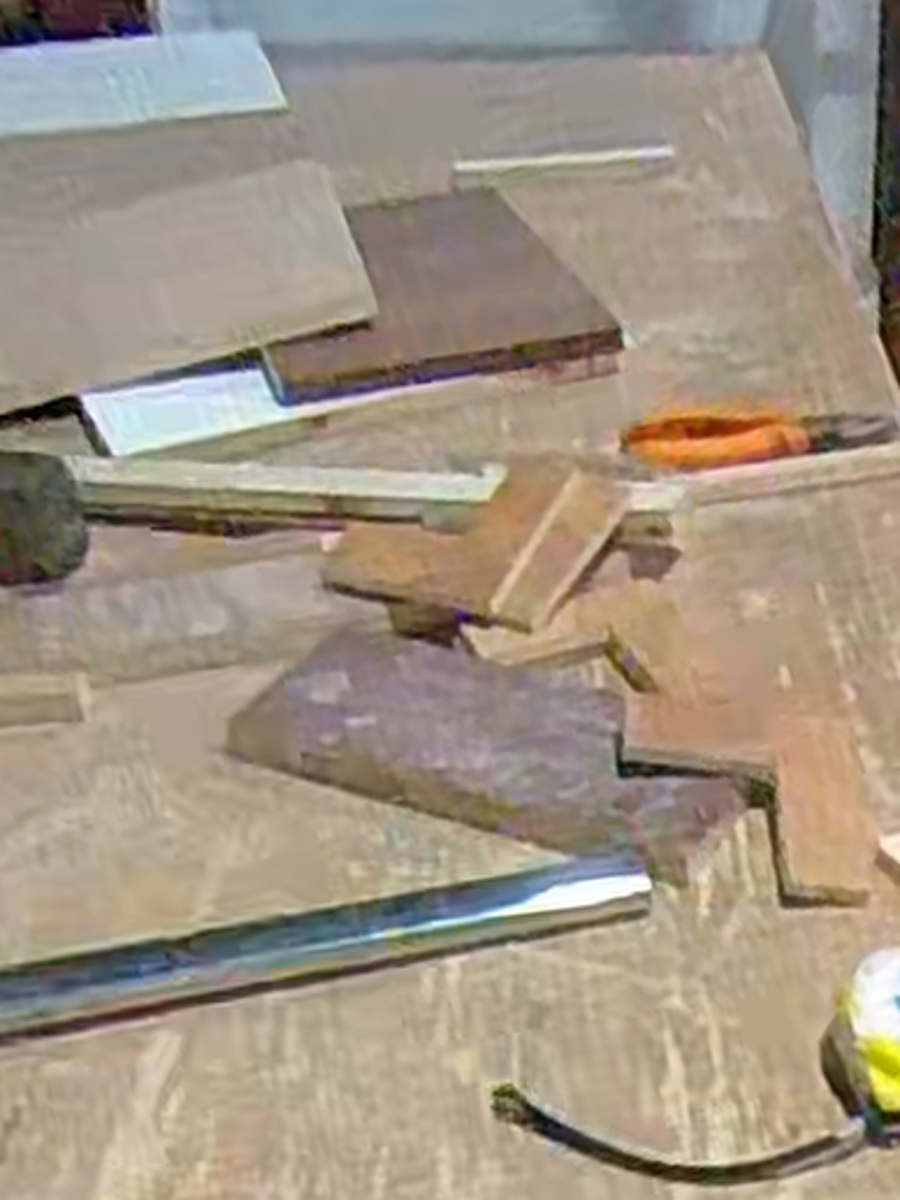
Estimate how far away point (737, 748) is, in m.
0.77
